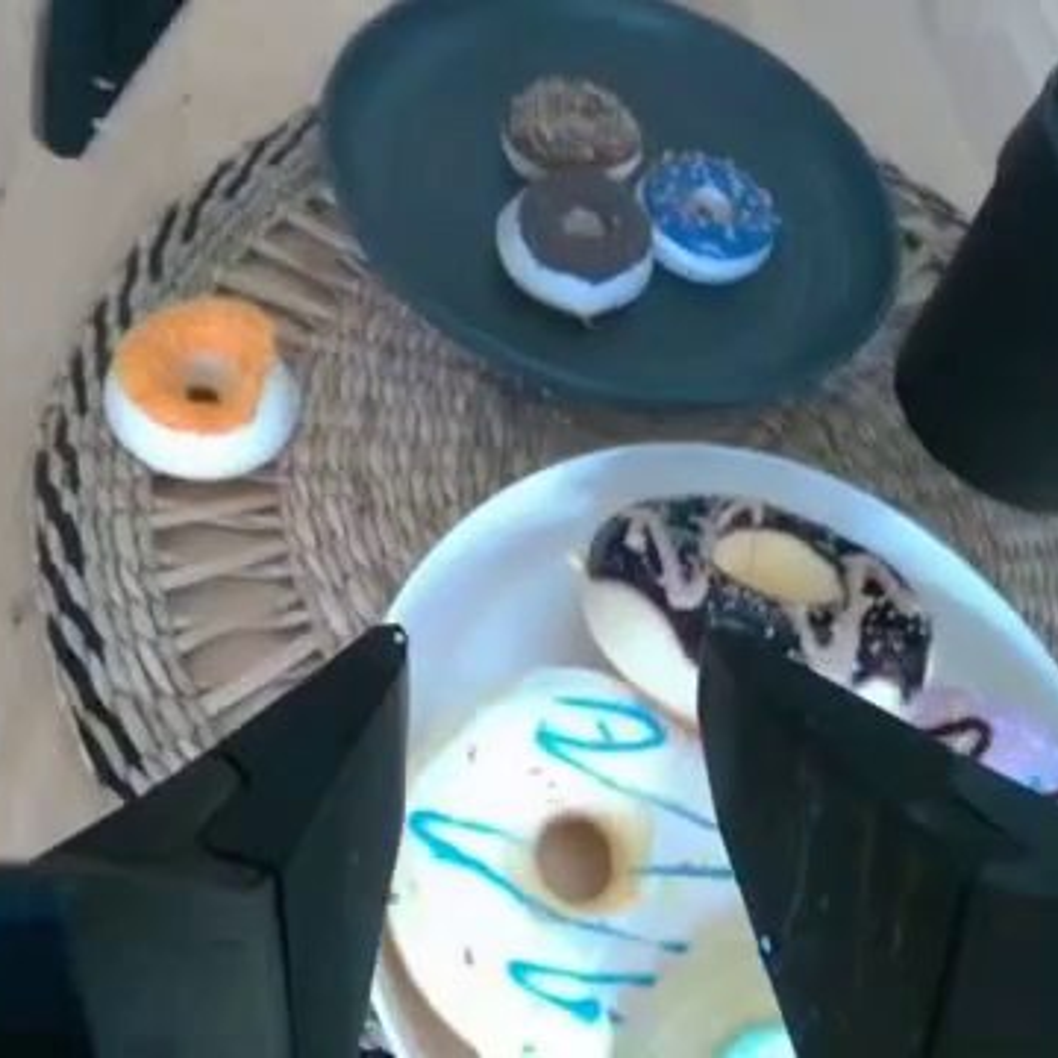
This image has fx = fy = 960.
Operator: To slide the chocolate-iced donut @ (571, 130) horizontally in the image until it touches the orange-sprinkled donut @ (198, 386), which way does the chocolate-iced donut @ (571, 130) move, right or left?
(A) left
(B) right
Robot: (A)
Operator: If this photo were turned upside down, would the chocolate-iced donut @ (571, 130) show up to the right or left of the orange-sprinkled donut @ (198, 386)?
(A) left
(B) right
Robot: (A)
Operator: If this photo were placed immediately to the right of another photo, would the black plate @ (715, 348) be closer to the join than to this photo's outer edge?
(A) no
(B) yes
Robot: (A)
